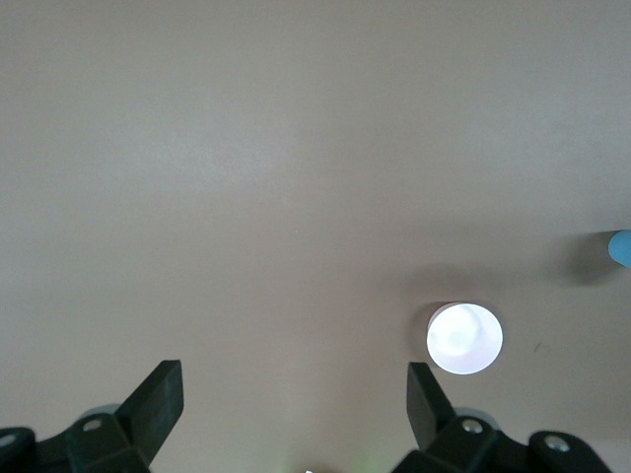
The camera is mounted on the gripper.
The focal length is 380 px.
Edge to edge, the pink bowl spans 0.118 m.
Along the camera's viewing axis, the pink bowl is 0.639 m out.
